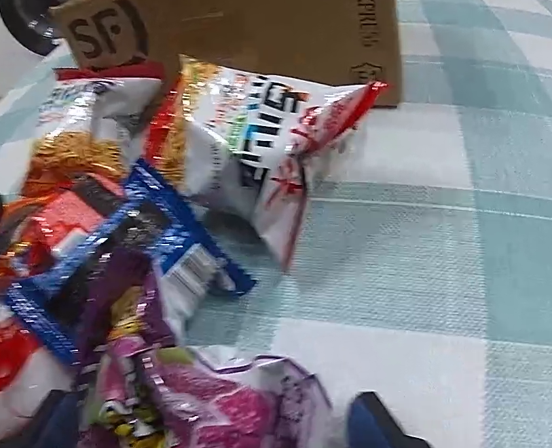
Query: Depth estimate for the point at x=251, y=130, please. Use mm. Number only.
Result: 152
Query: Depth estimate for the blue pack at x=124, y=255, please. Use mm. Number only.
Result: 135
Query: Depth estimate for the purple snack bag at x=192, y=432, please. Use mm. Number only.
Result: 90
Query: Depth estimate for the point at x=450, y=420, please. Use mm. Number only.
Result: 115
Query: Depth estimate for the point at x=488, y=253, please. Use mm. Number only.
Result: 156
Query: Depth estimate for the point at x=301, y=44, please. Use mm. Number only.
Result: 215
